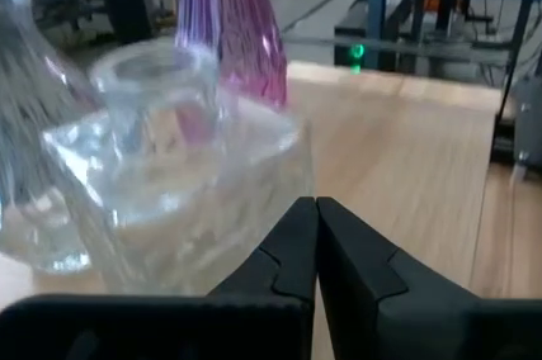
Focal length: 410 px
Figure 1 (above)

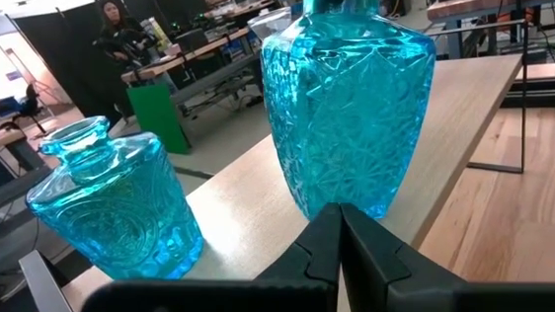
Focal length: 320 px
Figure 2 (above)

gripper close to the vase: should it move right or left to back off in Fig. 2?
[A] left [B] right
B
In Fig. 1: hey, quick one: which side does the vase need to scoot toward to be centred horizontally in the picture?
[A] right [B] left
A
